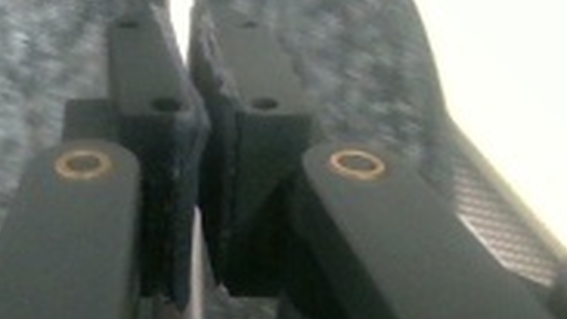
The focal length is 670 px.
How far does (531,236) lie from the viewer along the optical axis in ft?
0.62

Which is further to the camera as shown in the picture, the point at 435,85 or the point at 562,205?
the point at 562,205

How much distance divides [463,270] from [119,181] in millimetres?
36

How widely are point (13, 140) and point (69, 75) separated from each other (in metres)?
0.02

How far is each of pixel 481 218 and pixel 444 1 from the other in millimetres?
56

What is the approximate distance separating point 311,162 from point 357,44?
81mm

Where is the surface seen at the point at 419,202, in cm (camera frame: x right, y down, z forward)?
(1.4, 0.5, 7.8)

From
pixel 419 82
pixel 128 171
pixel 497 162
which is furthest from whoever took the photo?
pixel 497 162

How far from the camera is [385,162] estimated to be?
0.280ft

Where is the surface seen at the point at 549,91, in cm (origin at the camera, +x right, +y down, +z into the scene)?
(6.7, -1.8, 19.1)

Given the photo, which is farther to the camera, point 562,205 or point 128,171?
point 562,205

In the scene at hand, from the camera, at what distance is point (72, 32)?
0.473ft

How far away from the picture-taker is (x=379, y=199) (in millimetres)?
78

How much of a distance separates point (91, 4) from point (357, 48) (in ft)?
0.20

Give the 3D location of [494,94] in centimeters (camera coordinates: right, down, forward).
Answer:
(5.2, -1.7, 18.6)

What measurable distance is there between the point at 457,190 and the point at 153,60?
111 millimetres

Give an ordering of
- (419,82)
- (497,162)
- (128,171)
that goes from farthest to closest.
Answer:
(497,162) > (419,82) > (128,171)

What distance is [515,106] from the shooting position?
188mm

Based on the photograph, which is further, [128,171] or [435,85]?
[435,85]

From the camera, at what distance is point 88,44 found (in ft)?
0.48

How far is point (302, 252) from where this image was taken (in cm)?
8.3

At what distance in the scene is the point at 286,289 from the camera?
0.09 metres

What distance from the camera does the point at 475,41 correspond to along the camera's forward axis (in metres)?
0.19
